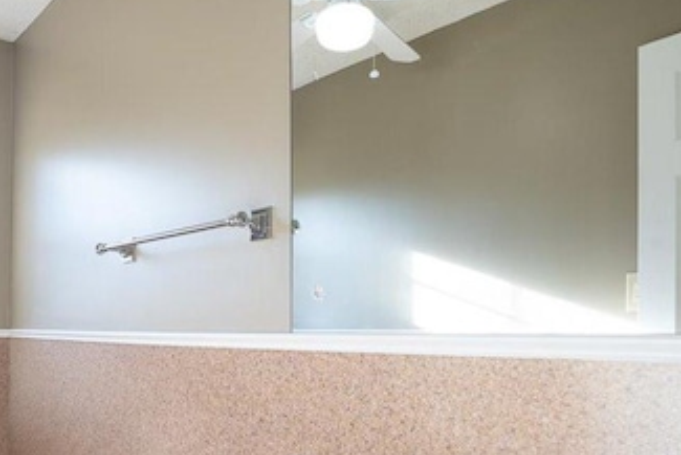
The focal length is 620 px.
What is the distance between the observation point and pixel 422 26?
1289 mm

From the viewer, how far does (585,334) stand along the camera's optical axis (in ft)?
3.26

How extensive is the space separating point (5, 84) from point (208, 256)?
1.80m

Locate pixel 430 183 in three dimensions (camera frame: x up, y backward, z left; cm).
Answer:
(8, -125, -16)

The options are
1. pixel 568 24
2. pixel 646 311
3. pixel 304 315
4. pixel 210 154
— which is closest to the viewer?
pixel 646 311

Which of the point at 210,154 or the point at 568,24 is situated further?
the point at 210,154

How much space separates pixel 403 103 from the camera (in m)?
1.31

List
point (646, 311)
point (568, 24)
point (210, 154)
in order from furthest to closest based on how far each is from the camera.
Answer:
point (210, 154)
point (568, 24)
point (646, 311)

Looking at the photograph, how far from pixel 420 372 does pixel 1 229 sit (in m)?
2.29

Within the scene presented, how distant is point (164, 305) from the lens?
5.83 feet

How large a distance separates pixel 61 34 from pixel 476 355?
2124 mm

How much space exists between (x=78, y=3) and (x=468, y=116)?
5.79ft

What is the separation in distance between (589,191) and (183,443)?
1.14 metres

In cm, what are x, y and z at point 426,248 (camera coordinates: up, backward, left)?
(-4, -123, -15)

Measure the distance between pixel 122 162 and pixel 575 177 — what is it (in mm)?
1437

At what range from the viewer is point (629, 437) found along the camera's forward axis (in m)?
0.92

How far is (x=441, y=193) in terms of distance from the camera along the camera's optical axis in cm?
123

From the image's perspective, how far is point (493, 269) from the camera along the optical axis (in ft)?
3.69

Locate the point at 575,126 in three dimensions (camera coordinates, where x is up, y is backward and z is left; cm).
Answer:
(15, -108, -35)

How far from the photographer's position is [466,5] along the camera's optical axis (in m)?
1.24

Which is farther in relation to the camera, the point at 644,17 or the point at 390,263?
the point at 390,263

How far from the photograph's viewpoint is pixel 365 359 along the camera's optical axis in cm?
124

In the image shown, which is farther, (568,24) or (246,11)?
(246,11)
